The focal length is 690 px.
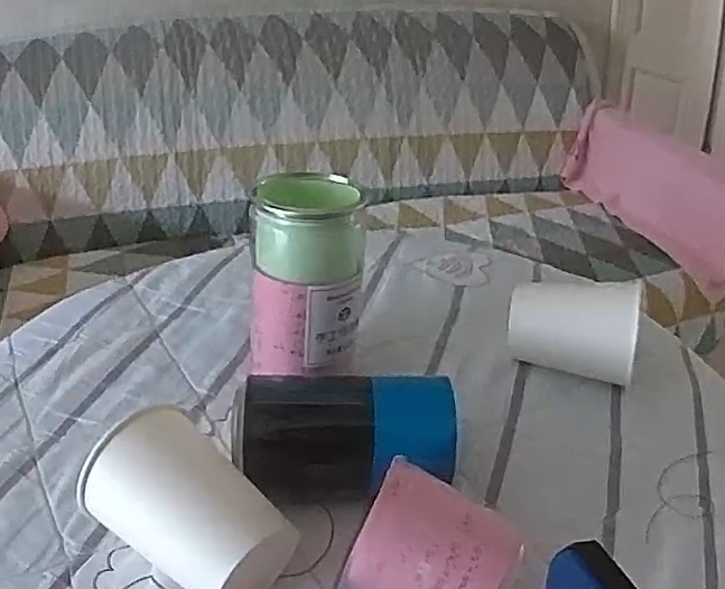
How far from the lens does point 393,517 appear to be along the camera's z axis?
0.272m

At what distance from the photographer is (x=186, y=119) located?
1353 mm

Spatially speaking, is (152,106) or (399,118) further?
(399,118)

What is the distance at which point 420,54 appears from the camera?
1520 mm

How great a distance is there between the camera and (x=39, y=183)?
49.82 inches

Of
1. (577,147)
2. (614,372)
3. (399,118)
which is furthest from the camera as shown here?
(577,147)

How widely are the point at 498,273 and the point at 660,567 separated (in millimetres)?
305

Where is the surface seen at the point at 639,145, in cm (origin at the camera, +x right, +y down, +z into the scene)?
(66.2, -35.7, 152.2)

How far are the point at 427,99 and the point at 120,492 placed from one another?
1385mm

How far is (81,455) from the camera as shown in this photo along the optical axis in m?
0.368

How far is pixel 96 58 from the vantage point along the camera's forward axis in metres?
1.295

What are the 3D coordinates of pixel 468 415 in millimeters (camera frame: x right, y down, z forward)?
(67, 74, 420)

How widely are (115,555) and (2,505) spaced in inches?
3.04

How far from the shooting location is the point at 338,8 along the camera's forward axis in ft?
5.199

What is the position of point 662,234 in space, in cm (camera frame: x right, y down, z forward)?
(67.5, -14.1, 144.3)

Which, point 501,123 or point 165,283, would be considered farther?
point 501,123

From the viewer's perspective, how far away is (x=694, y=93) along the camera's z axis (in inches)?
100.78

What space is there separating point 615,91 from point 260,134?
47.79 inches

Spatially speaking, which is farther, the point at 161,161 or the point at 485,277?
the point at 161,161

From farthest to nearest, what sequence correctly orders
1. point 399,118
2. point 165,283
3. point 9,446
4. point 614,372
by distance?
point 399,118 > point 165,283 > point 614,372 > point 9,446

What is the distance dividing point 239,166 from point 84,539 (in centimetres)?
117.1

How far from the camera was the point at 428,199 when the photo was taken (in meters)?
1.580
